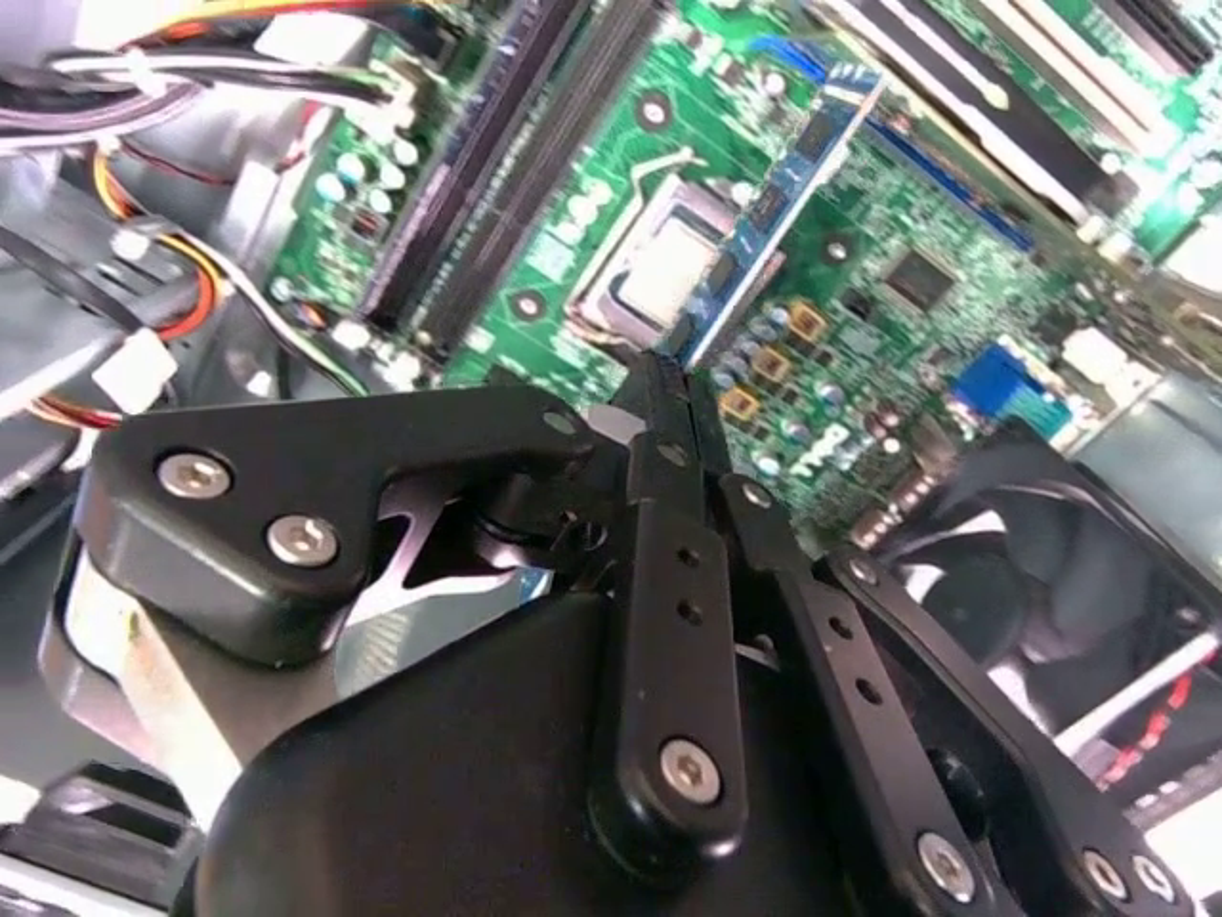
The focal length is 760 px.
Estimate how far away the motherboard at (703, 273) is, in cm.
22.7
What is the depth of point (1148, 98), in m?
0.22
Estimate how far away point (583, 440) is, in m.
0.12
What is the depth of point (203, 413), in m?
0.08
